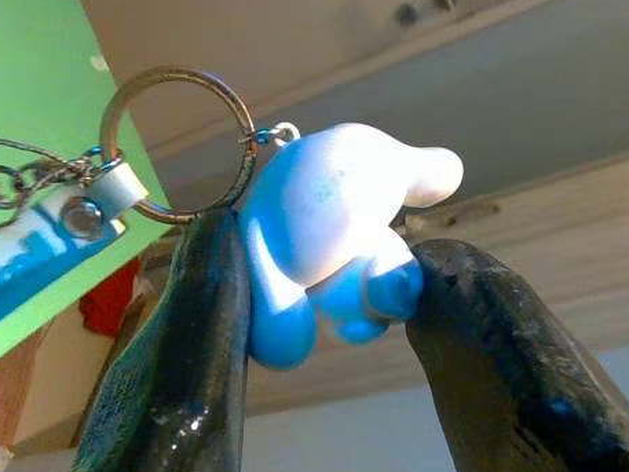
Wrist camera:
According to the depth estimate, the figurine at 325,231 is 92mm from the camera.
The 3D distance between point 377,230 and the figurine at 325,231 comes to 10mm.
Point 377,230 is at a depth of 97mm.
